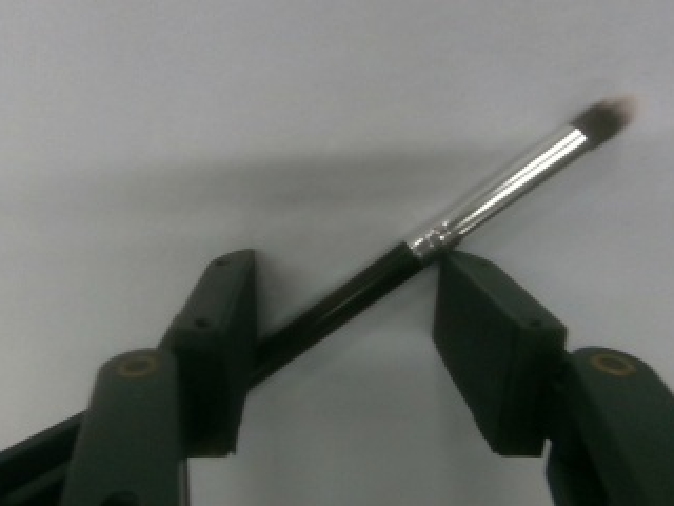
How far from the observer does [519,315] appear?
2.86 inches

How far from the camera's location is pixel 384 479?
134 mm

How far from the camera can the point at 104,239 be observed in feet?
0.380

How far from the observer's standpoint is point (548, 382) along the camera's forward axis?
0.072m

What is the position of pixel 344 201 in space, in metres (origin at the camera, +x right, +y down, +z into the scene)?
(0.002, -0.013, 0.116)

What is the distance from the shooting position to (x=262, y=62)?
108mm

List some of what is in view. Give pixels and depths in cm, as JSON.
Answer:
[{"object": "brush", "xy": [449, 224], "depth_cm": 11.7}]

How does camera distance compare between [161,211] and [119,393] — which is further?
[161,211]

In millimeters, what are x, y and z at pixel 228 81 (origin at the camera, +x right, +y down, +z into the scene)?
(-26, -41, 108)

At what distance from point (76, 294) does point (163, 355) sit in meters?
0.067

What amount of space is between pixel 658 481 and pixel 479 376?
34 mm

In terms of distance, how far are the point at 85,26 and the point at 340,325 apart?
97 mm

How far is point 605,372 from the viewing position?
6.7 cm

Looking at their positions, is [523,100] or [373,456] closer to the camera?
[523,100]

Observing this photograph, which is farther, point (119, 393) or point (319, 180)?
point (319, 180)

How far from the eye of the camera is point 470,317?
0.279 ft

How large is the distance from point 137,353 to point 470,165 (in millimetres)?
87

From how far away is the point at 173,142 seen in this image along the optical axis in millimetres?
111
